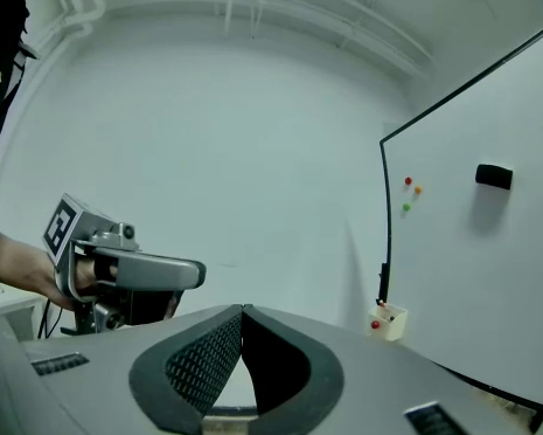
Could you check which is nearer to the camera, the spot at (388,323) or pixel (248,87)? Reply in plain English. That's the spot at (388,323).
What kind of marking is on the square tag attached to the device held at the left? A black-and-white blocky fiducial pattern
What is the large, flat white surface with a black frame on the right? It is a whiteboard.
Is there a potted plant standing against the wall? No, there is no potted plant against the wall.
